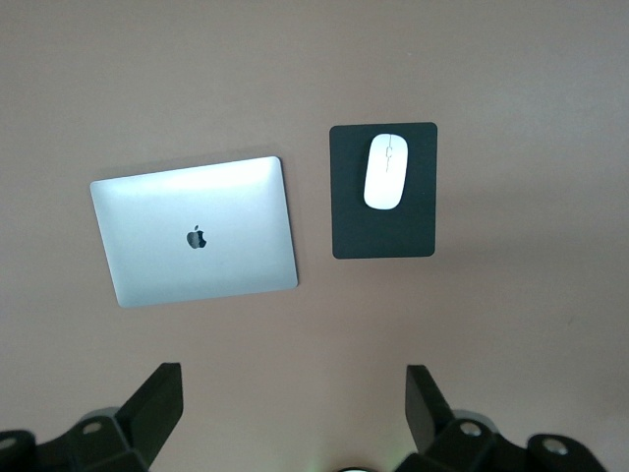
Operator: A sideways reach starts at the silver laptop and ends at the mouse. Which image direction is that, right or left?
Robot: right
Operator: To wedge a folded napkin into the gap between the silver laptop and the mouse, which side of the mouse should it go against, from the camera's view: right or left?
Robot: left
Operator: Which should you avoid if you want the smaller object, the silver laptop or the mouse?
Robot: the silver laptop
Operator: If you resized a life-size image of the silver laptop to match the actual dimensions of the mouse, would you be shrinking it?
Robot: yes
